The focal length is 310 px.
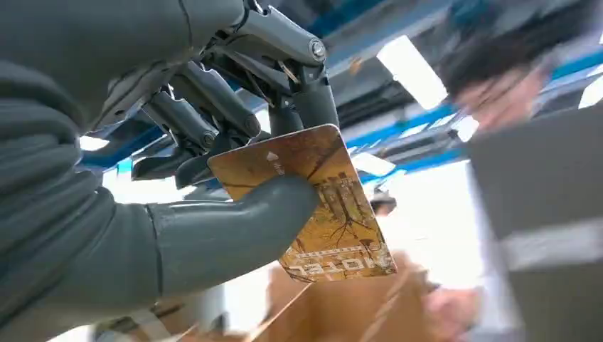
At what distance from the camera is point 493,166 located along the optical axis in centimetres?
29.0

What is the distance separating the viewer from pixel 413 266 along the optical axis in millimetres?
249

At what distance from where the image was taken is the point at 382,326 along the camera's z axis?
197 millimetres

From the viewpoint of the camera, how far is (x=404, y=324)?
21.3 cm
